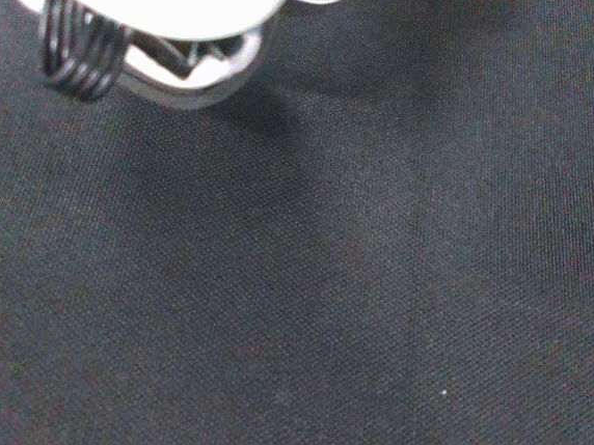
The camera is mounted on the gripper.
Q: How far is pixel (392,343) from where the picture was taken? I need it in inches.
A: 4.5
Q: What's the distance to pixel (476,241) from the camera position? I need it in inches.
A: 4.9
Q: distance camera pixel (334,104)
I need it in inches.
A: 5.2
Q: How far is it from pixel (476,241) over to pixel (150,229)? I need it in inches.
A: 2.5
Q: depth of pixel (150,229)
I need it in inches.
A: 4.5
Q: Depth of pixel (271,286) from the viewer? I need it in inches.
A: 4.5
